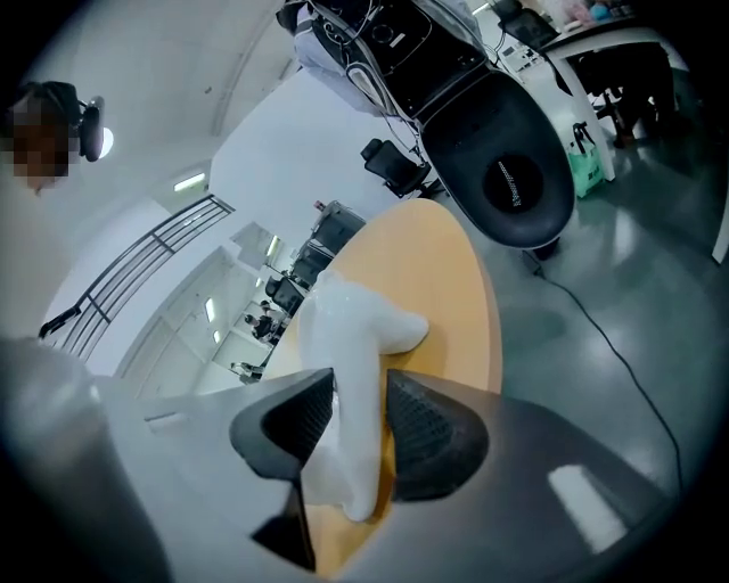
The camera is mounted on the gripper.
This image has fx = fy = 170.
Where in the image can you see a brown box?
Not in frame.
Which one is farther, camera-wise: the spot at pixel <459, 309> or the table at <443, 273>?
table at <443, 273>
